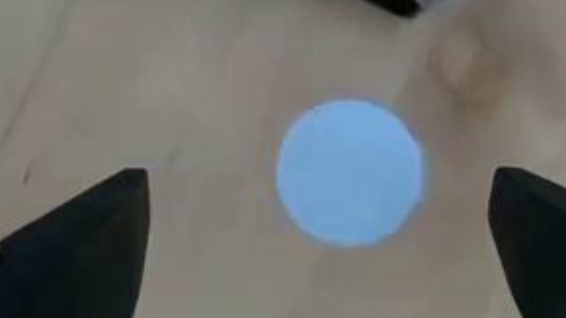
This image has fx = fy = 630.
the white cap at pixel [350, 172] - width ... 2.6cm
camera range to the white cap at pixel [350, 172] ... 11.2cm
